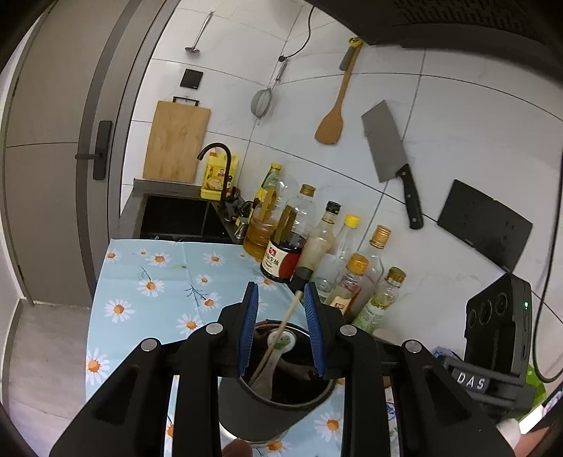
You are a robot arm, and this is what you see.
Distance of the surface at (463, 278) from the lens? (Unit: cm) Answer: 26.7 cm
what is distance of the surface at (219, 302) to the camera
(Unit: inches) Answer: 17.1 in
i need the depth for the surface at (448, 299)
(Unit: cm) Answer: 28.7 cm
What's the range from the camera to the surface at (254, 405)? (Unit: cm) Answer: 13.7 cm
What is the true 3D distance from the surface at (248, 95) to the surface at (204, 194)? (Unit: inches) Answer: 20.8 in
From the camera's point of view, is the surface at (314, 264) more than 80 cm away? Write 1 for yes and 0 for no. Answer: 0
